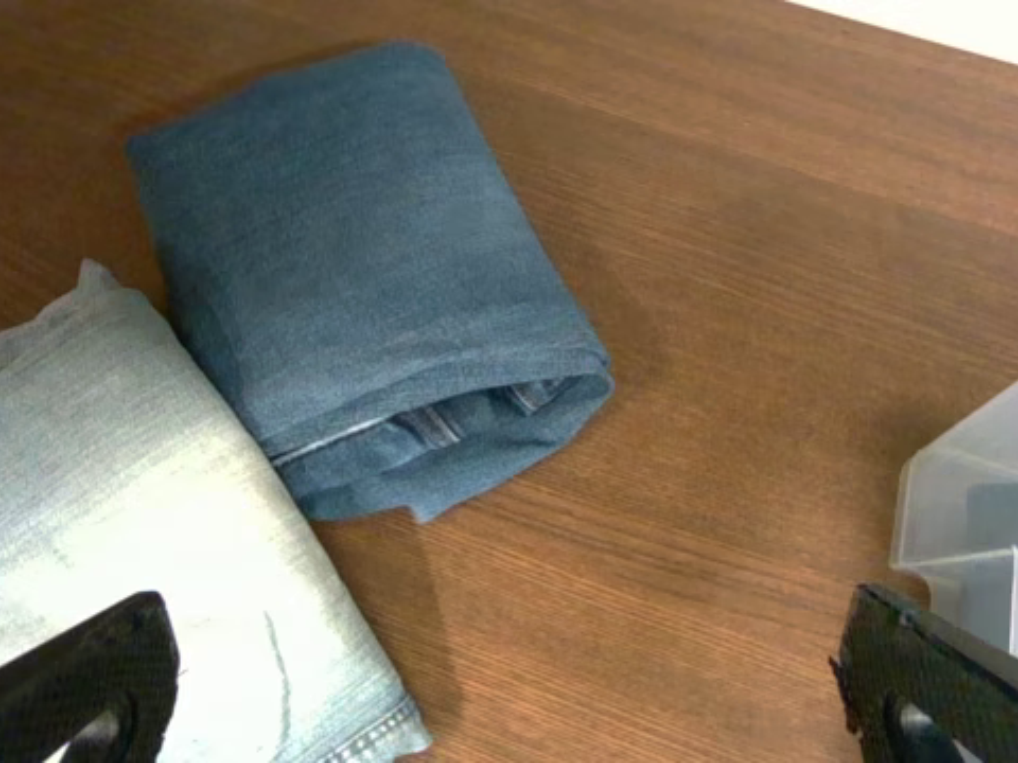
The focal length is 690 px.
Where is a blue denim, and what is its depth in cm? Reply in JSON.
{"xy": [382, 327], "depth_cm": 31.6}
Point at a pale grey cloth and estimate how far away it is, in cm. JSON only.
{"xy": [73, 490], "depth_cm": 28.8}
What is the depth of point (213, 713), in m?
0.276
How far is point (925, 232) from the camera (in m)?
0.420
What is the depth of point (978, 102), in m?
0.461
